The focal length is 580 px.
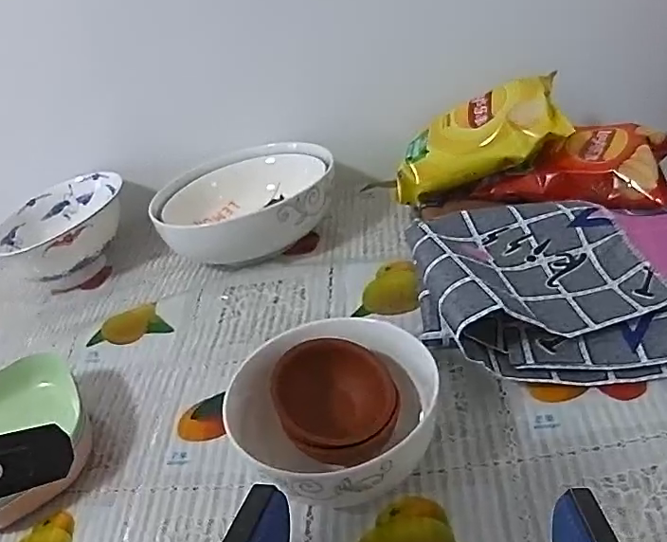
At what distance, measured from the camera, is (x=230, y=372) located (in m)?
0.438

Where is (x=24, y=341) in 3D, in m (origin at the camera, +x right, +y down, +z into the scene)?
(-0.328, 0.062, 0.551)

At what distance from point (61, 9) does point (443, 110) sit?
47.3 cm

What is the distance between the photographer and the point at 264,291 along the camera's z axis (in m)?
0.515

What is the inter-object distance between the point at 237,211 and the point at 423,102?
24.1cm

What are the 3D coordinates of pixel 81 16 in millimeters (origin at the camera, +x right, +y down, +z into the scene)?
(-303, -305, 601)

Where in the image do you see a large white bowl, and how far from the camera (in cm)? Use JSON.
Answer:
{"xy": [244, 217], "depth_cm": 50.5}

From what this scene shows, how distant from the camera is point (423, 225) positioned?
470 mm

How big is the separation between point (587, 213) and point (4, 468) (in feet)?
1.417

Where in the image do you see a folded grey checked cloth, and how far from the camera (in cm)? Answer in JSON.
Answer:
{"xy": [600, 293], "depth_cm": 38.7}

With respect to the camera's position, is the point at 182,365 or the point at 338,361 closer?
the point at 338,361

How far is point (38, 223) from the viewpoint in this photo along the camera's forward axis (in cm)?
67.5

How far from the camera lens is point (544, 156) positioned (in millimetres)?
526

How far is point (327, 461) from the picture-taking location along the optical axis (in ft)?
1.013

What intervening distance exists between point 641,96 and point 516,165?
239mm

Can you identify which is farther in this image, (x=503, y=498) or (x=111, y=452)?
(x=111, y=452)

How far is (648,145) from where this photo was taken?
1.553 ft

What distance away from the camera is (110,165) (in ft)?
2.284

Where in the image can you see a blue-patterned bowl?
[60,222]

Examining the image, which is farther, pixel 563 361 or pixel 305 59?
pixel 305 59
